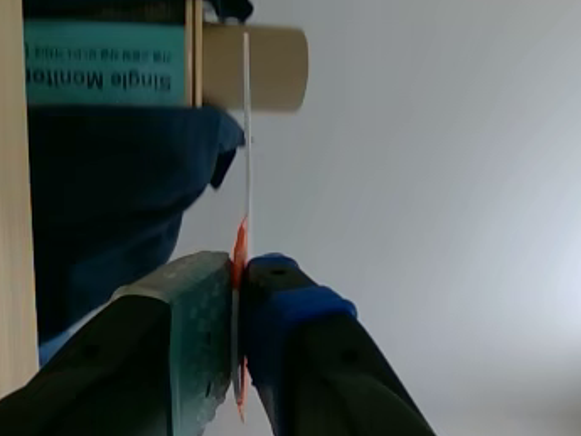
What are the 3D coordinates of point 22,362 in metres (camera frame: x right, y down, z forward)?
(-0.196, 0.106, 0.477)

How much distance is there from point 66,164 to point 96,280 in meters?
0.143

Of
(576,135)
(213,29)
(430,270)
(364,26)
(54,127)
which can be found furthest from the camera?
(430,270)

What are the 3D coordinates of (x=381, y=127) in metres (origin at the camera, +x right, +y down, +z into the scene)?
(0.177, -0.176, 1.295)

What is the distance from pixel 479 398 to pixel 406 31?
5.637 ft

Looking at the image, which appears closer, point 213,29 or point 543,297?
point 213,29

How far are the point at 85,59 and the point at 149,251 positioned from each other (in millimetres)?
195

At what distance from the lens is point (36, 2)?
20.42 inches

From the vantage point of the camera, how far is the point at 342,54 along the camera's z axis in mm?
1160

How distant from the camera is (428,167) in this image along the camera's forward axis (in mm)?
1388

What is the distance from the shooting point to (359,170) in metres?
1.401

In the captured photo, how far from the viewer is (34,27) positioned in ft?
1.750

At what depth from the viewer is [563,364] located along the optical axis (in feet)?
7.066

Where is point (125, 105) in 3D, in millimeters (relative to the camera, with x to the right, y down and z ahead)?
(-136, -92, 551)

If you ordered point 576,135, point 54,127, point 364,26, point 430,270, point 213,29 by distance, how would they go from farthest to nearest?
point 430,270
point 576,135
point 364,26
point 213,29
point 54,127

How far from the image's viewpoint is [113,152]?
0.543 m

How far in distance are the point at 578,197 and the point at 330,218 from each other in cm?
55.2

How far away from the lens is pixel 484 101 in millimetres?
1231

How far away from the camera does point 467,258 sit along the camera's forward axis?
165.6cm

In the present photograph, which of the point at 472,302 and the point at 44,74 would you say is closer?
the point at 44,74

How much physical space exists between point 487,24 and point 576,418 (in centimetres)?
200.4

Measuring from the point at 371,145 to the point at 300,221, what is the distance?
0.300 m

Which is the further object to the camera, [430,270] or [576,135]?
[430,270]
